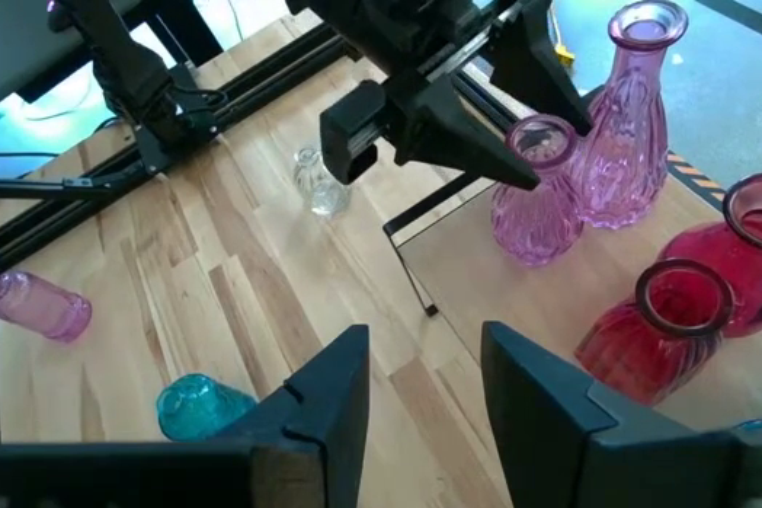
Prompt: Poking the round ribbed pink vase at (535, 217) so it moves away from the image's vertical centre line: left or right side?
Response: Left.

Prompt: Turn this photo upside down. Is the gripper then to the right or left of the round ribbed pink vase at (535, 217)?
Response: Right.

